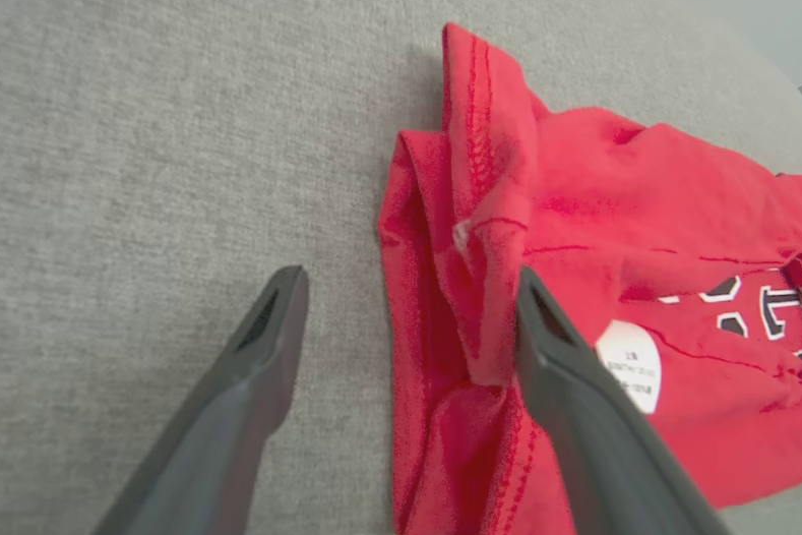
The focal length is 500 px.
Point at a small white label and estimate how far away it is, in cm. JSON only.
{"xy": [627, 349], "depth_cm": 14.8}
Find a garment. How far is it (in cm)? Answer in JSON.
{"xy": [673, 242], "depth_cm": 18.3}
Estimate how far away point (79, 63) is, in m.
0.11
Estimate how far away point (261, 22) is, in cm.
14.3
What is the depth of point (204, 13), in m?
0.13
